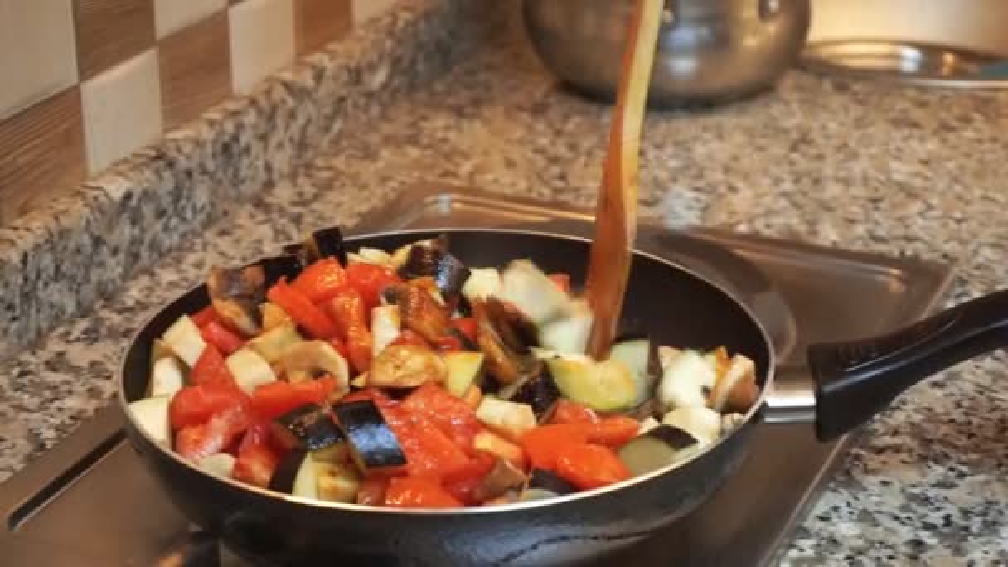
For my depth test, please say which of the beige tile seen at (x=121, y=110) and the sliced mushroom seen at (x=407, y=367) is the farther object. The beige tile is the more distant one.
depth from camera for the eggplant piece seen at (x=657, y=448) It's roughly 92.0 centimetres from the lens.
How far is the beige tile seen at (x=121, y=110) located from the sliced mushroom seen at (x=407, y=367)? roughly 32.6 centimetres
